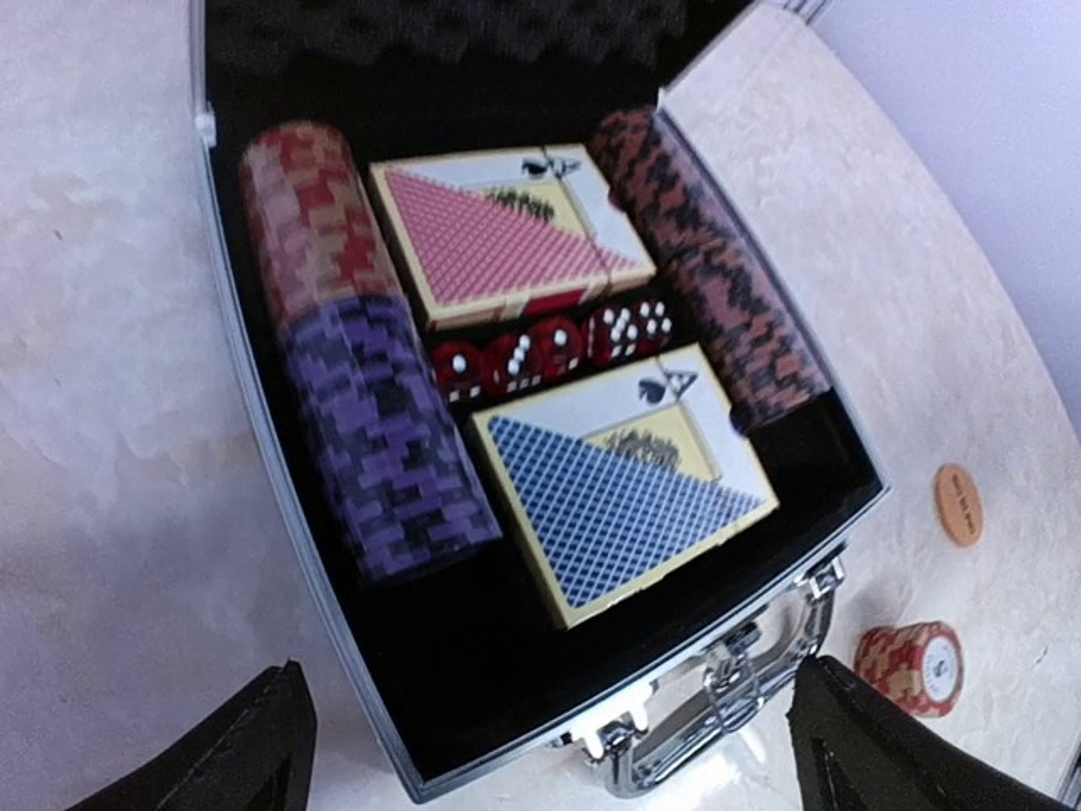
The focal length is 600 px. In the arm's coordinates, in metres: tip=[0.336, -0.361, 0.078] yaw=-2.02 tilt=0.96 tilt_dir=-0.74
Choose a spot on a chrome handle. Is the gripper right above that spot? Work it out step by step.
Chrome handle: pixel (740, 680)
Spot straight below the gripper: (482, 694)
Gap right in the image: about 0.094 m
Gap up in the image: about -0.002 m
Image right, in the arm's axes = (cos(yaw), sin(yaw)) = (cos(-2.02), sin(-2.02)) = (-0.434, -0.901)
Image up, in the arm's axes = (-sin(yaw), cos(yaw)) = (0.901, -0.434)
Move = gap right * image right + gap up * image up = 0.094 * (-0.434, -0.901) + (-0.002) * (0.901, -0.434) = (-0.043, -0.084) m
Target = tip + move = (0.336, -0.361) + (-0.043, -0.084) = (0.293, -0.445) m
Length of the move = sqrt((-0.043)^2 + (-0.084)^2) = 0.094 m
Lined up (within 0.02 m)? 0.094 >= 0.02, so no
